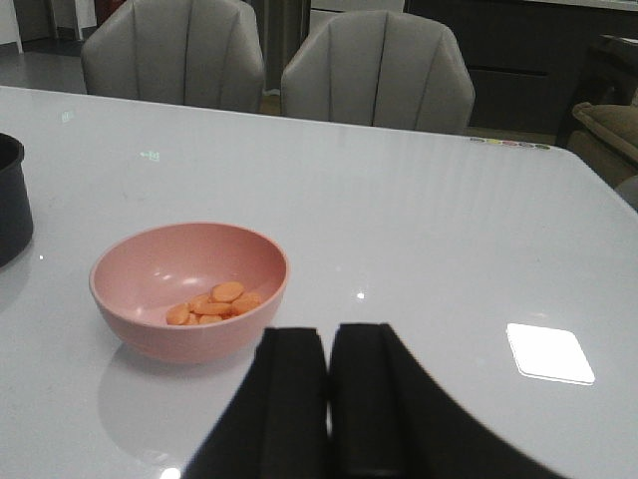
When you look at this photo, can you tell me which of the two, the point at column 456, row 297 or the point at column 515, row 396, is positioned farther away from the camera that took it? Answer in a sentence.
I think the point at column 456, row 297.

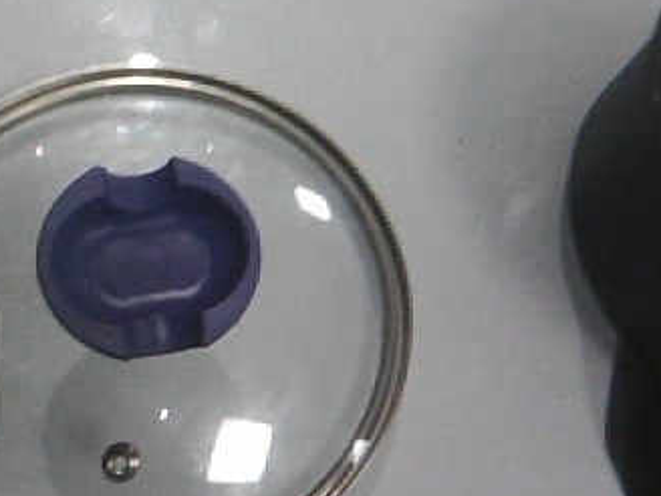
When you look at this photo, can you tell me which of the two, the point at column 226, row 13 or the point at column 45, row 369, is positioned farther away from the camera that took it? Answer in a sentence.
I think the point at column 226, row 13.

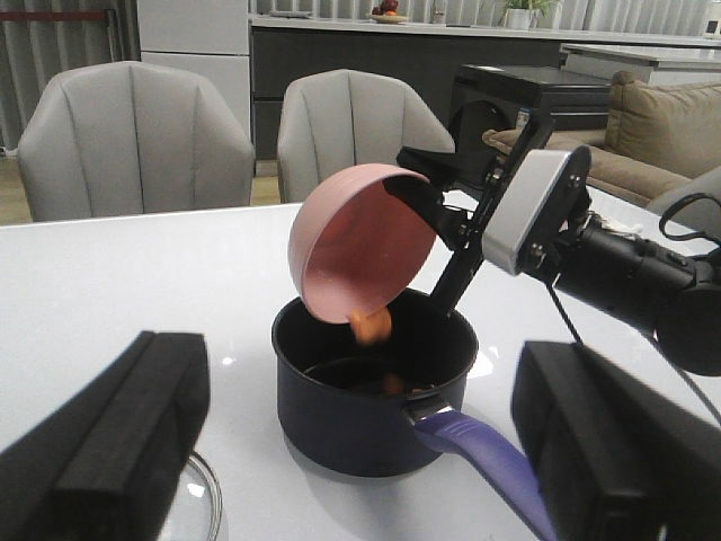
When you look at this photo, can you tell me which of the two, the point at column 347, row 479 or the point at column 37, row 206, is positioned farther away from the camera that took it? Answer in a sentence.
I think the point at column 37, row 206.

